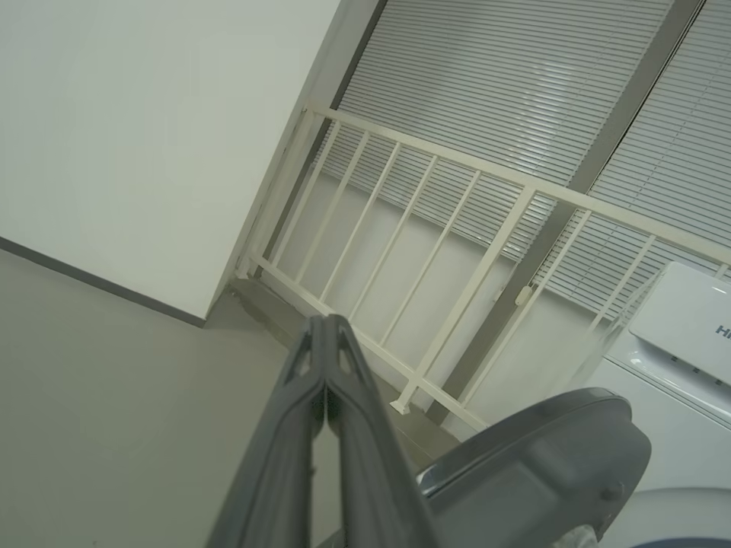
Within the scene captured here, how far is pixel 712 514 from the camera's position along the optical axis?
0.39 metres

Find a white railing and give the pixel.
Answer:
(430, 252)

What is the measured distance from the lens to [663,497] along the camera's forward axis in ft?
1.35

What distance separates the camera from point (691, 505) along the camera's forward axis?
40.0cm

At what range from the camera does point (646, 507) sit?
1.376ft
